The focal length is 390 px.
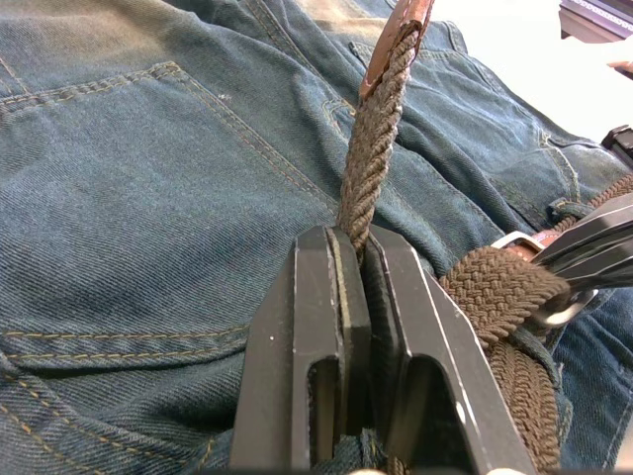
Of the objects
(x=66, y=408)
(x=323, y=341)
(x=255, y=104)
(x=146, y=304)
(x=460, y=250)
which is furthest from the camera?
(x=255, y=104)

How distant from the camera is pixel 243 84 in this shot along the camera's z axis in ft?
0.75

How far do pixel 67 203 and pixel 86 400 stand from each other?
0.247ft

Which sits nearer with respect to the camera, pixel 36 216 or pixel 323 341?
pixel 323 341

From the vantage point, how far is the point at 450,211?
20.4cm

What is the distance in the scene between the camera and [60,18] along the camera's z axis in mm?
213

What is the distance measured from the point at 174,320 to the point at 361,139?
8.5 centimetres

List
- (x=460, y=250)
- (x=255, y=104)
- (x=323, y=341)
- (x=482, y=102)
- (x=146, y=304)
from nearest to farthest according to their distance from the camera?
(x=323, y=341)
(x=146, y=304)
(x=460, y=250)
(x=255, y=104)
(x=482, y=102)

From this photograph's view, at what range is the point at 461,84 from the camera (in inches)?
13.60

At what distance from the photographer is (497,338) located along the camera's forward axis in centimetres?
11.2

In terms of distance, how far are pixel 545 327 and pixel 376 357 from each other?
0.338 ft

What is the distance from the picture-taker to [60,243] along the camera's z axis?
0.434 ft

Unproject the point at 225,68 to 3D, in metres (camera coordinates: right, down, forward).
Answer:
(-0.053, -0.100, 0.229)

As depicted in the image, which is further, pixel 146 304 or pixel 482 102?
pixel 482 102

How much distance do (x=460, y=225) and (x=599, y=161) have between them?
0.18m

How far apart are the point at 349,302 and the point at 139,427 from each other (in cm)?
7.7

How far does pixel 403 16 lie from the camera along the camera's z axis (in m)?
0.09

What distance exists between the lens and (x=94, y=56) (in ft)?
0.68

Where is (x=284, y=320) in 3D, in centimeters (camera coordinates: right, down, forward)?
(-0.5, 1.3, 6.3)

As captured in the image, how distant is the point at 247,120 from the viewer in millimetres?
217

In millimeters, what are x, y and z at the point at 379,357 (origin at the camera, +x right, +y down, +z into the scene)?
(11, 20, 64)

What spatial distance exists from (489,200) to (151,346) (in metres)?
0.19
